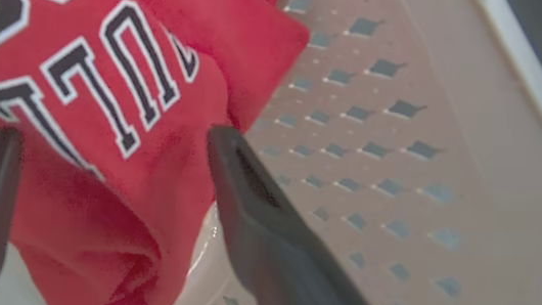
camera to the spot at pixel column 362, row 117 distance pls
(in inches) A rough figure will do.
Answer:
6 inches.
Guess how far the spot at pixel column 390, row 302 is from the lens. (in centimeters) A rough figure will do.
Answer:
16 centimeters.
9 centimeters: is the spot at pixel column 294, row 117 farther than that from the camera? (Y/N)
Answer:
Y.
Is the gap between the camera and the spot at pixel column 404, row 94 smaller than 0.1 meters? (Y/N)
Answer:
N.
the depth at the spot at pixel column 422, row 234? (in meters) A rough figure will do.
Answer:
0.15 meters.
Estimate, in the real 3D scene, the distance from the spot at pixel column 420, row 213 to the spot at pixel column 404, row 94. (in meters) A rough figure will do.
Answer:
0.03 meters.
